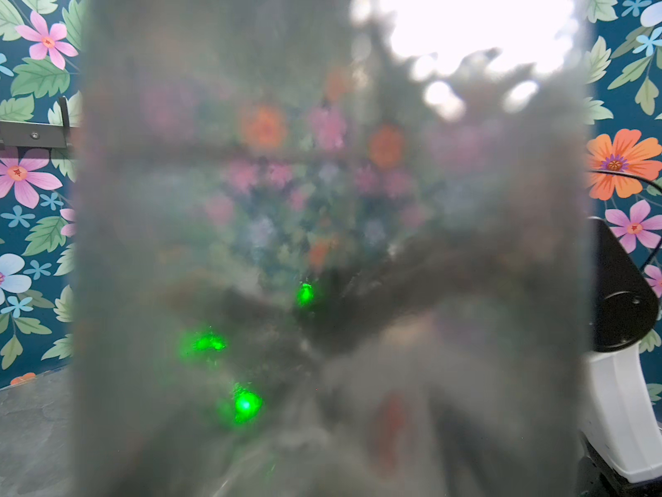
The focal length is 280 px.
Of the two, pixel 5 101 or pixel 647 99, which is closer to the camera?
pixel 5 101

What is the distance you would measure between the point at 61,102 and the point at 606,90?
2.946 ft

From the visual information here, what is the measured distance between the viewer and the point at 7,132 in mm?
376

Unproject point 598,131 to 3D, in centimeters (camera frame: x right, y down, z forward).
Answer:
(48.0, -19.6, 50.9)

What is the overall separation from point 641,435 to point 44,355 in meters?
0.851

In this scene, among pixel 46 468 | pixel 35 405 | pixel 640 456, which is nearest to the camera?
pixel 640 456

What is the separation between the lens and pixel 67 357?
526mm

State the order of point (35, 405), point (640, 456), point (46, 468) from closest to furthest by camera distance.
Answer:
point (640, 456) < point (46, 468) < point (35, 405)

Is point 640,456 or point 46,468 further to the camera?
point 46,468

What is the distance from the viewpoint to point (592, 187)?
0.529 metres

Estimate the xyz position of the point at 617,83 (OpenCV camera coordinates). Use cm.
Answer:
(49.2, -26.4, 48.7)

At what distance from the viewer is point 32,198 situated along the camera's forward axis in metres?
0.438

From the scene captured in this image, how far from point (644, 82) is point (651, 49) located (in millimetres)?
45

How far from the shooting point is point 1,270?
0.436 meters

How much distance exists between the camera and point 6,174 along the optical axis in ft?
1.356

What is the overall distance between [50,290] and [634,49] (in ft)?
3.523

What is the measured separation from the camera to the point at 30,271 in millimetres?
460

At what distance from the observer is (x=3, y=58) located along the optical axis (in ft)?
1.226

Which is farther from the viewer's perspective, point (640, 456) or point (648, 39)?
point (648, 39)

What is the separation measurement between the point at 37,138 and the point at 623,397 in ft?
2.474

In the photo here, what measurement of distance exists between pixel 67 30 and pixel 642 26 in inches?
35.39

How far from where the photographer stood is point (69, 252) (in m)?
0.488

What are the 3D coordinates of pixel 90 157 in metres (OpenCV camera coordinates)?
(-0.315, -0.112, 0.356)
